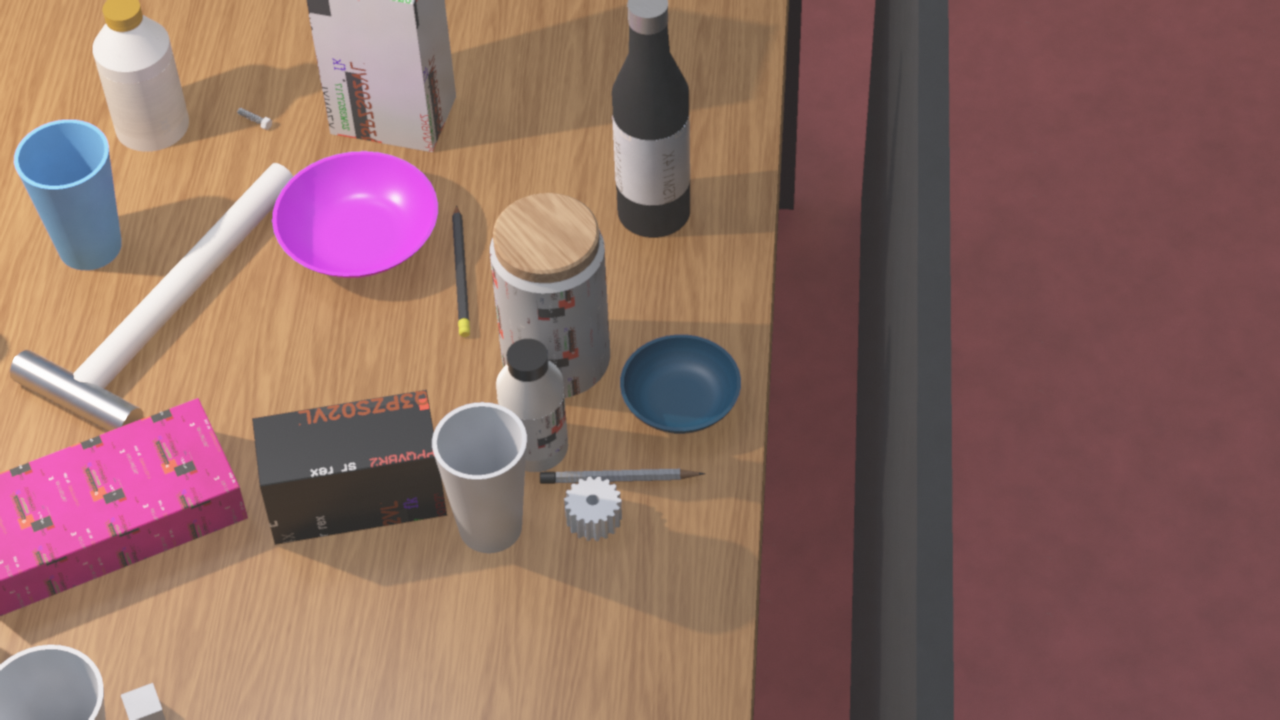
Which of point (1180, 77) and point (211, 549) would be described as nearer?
point (211, 549)

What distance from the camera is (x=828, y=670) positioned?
2.550 m

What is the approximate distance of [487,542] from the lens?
1.767m

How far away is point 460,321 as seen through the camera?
6.254ft

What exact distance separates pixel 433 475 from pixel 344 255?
0.896 ft

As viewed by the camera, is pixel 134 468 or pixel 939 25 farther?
pixel 134 468

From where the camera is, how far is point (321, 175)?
1.984m

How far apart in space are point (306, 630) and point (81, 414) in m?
0.263

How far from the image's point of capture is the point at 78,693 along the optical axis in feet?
5.499

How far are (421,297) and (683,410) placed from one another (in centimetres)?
23.9

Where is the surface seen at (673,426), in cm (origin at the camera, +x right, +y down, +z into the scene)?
(2.5, 5.0, 184.1)

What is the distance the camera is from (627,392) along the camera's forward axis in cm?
184.8

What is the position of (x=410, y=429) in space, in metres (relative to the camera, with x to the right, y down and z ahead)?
(-0.166, 0.050, 1.757)

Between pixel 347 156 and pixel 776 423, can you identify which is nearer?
pixel 347 156

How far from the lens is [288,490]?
174.0 cm

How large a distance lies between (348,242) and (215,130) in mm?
179

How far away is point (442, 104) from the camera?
2.029 meters
